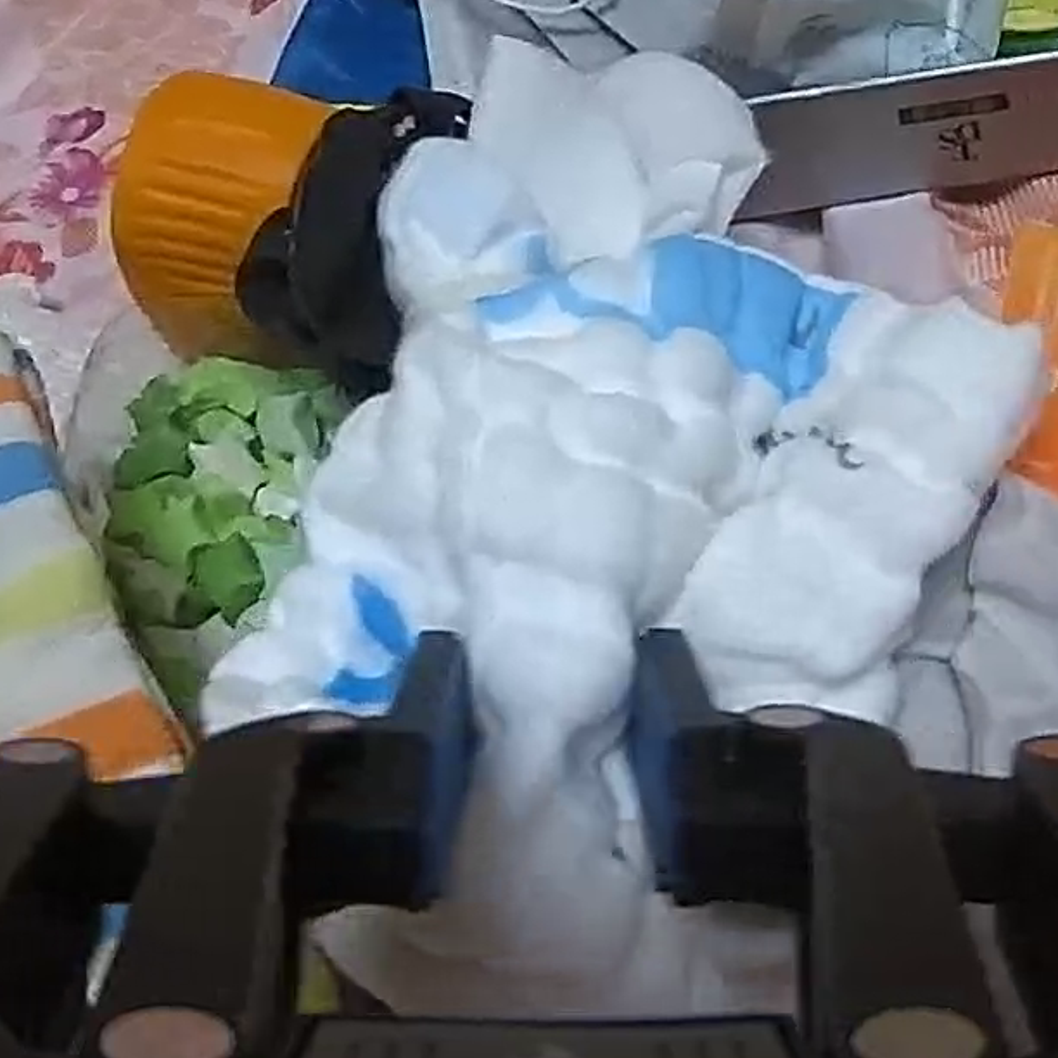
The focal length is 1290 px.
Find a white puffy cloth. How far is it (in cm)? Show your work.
Pixel: (638, 419)
Endpoints: (333, 446), (895, 684)
Size in the image = √((895 − 333)² + (684 − 446)²) = 610 px
Real size ≈ 7.2 cm
Depth = focal length × real size ÷ size in the image = 1290 × 7.2 ÷ 610 = 15.2 cm
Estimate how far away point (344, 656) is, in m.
0.141
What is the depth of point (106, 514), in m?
0.240
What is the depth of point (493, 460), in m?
0.145
